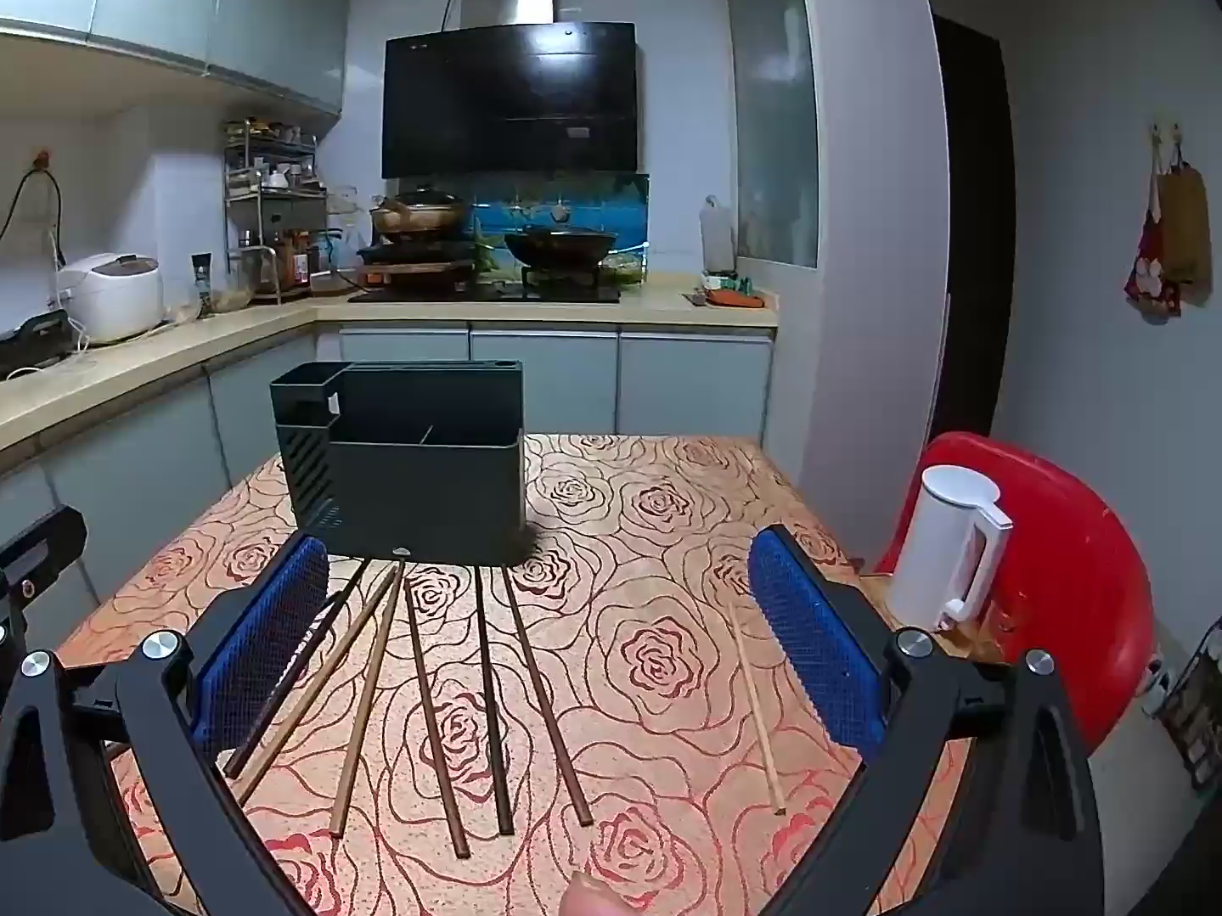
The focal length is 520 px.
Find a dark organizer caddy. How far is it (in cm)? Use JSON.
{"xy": [398, 456], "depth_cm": 40.4}
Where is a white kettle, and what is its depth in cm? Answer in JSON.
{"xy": [941, 582], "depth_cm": 54.3}
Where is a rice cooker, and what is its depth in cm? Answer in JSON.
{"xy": [110, 295], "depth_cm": 88.5}
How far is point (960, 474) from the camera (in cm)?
58.1
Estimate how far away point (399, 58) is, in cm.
148.1
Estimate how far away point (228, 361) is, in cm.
98.0
